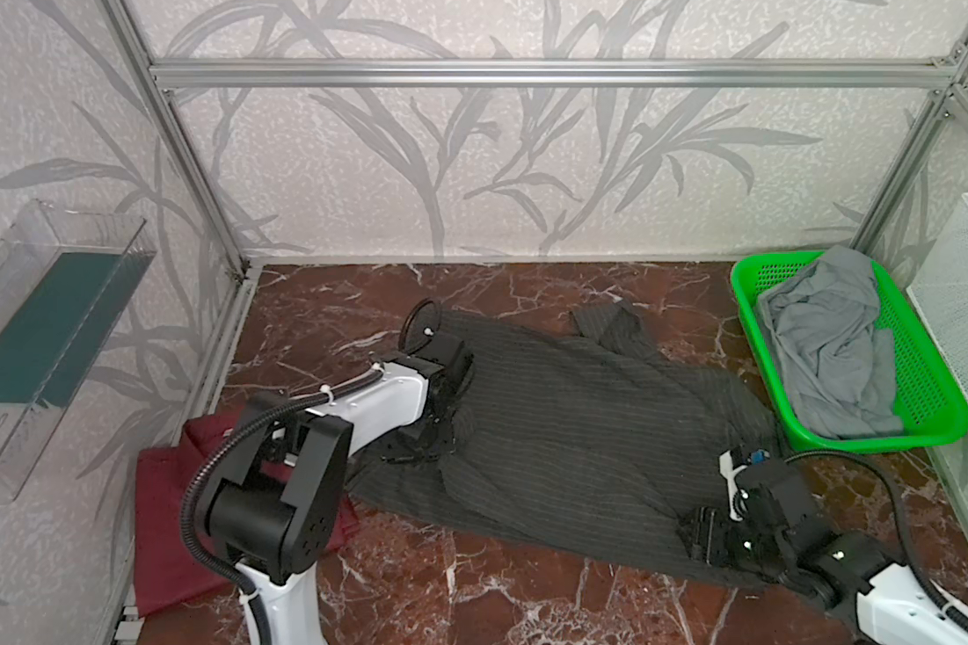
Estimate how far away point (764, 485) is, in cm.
67.1
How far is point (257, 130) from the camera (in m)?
1.067
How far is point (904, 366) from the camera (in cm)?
103.8
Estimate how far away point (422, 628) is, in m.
0.830
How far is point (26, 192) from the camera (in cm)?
76.0
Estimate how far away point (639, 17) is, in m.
0.934
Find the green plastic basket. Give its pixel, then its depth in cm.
(934, 407), 97.1 cm
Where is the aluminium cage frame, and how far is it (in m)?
(164, 78), 0.964 m
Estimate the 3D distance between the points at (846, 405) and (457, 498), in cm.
60.5
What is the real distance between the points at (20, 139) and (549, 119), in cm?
71.1
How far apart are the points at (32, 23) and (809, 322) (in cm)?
118.3
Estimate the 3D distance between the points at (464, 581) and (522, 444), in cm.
21.5
